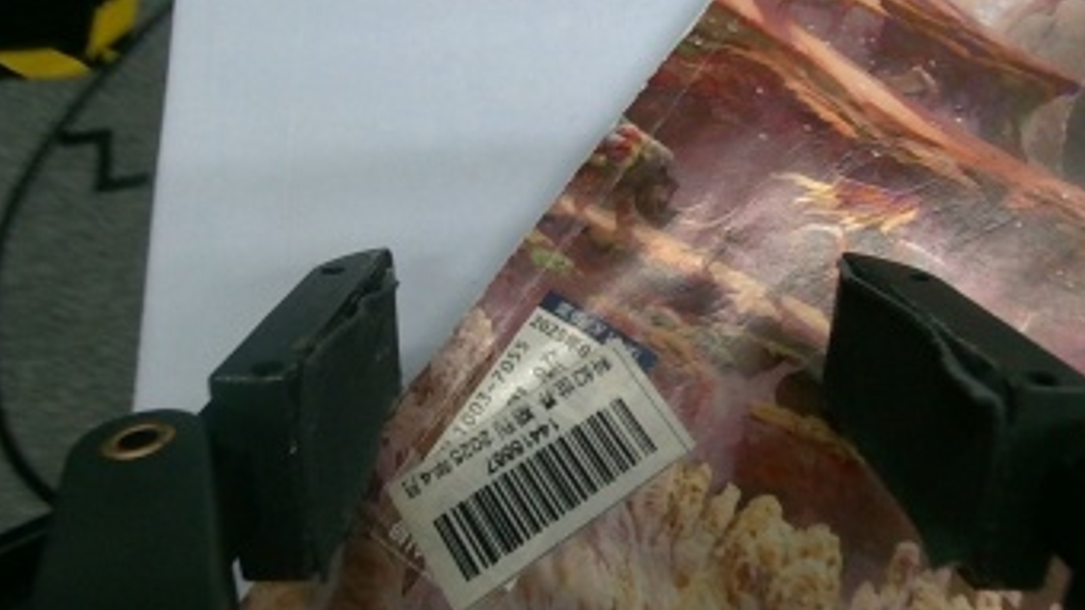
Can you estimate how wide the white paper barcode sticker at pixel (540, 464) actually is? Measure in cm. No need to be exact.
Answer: 2 cm
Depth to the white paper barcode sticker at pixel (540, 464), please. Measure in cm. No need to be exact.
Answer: 10 cm
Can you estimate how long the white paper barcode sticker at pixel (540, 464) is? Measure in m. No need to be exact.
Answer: 0.04 m
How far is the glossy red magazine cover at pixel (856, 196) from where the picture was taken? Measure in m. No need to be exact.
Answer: 0.12 m
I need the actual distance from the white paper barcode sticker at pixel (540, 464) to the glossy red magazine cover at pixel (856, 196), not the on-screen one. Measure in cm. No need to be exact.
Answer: 7 cm
